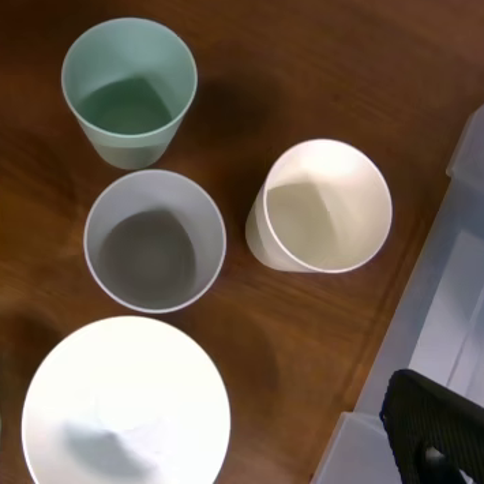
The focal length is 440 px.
**In a horizontally flipped print of this photo, which half, right or left, should you tell a friend to check for the mint-green cup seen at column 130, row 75?**
right

**For the mint-green cup to be kept by the crop, which half of the frame should be trimmed off, right or left?**
right

